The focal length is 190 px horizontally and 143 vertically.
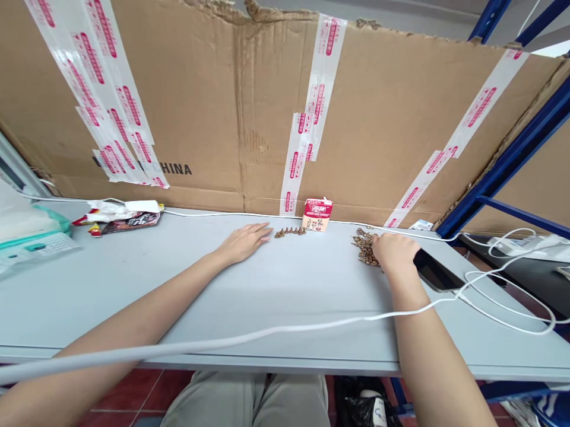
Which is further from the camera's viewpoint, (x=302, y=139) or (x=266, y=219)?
(x=266, y=219)

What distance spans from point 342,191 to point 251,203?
25.3 centimetres

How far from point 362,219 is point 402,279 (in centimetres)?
29.4

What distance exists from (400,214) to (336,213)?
189 mm

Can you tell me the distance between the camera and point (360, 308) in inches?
10.48

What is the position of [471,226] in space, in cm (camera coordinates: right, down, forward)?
(60.3, 5.5, 54.0)

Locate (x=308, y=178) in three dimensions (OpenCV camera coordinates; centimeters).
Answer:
(6.1, -11.7, 45.9)

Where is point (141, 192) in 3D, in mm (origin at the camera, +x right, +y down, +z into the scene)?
(-382, -75, 543)

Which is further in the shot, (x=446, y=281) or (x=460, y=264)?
(x=446, y=281)

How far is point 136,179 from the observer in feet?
1.699

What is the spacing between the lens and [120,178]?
51.8 centimetres

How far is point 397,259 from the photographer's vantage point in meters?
0.287

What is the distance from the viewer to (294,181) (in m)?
0.468

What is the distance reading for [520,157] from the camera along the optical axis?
35.7cm

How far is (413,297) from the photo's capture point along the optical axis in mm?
239

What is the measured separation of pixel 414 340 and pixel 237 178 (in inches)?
20.02

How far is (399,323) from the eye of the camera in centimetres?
23.3

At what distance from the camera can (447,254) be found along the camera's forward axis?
0.424m

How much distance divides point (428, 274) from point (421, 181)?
1.339 feet

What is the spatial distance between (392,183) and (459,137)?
0.179 metres
